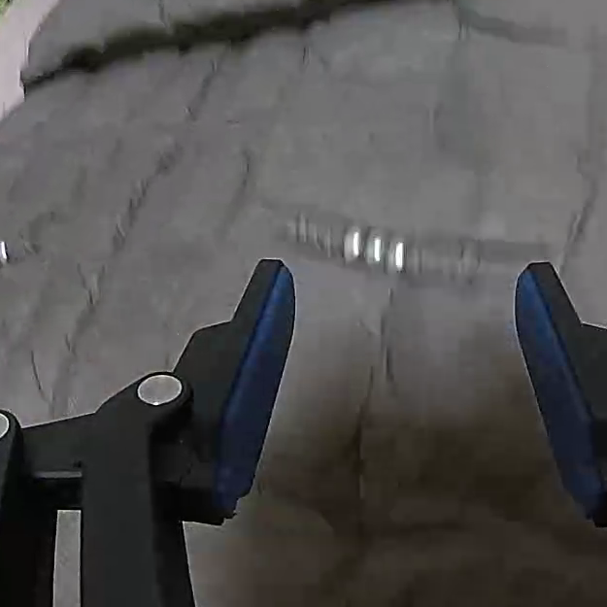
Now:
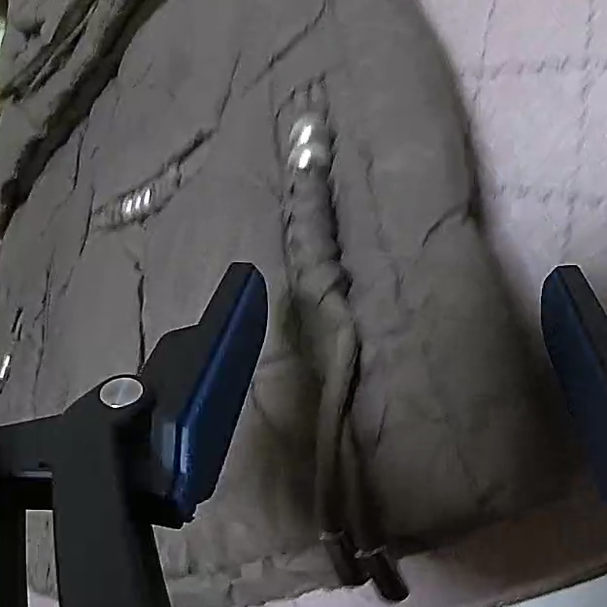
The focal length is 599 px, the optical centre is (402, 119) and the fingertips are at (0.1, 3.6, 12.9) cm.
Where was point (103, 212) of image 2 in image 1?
[283, 212]
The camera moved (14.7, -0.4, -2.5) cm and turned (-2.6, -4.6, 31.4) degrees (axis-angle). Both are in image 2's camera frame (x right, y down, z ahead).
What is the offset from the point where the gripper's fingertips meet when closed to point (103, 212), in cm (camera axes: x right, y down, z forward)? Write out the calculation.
In image 1: (283, 212)
Lens distortion: too large to triangulate
Estimated depth ≈ 27.8 cm
Right of the camera ≈ -15.4 cm
Down from the camera ≈ 4.8 cm
From the fingertips = (right, down, depth) - fingertips = (-15.4, 4.8, 27.8) - (0.1, 3.6, 12.9) = (-15.5, 1.2, 14.9) cm
Would the fingertips close on that exact spot? no
